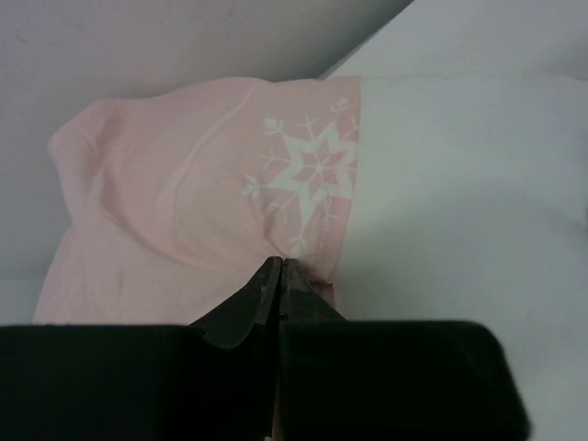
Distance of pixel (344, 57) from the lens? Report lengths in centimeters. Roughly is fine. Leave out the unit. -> 33
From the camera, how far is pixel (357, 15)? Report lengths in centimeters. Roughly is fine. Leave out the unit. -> 32
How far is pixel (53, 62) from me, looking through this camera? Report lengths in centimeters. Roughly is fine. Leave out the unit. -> 27
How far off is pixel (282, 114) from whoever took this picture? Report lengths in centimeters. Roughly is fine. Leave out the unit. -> 21
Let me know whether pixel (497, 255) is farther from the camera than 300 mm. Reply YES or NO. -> NO
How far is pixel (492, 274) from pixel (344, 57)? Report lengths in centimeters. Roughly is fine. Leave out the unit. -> 24
